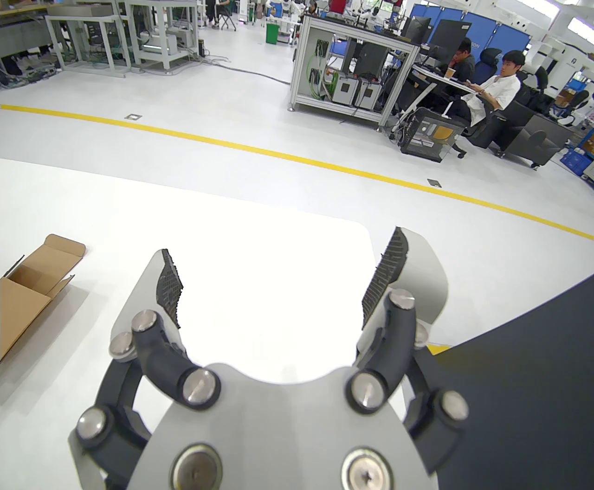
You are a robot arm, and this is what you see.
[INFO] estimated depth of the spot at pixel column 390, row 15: 238.8 centimetres
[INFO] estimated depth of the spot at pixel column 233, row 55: 400.8 centimetres
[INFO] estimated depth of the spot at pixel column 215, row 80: 299.9 centimetres
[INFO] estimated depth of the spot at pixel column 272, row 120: 239.2 centimetres
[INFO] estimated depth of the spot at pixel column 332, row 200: 162.5 centimetres
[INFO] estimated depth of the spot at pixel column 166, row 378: 6.1 centimetres
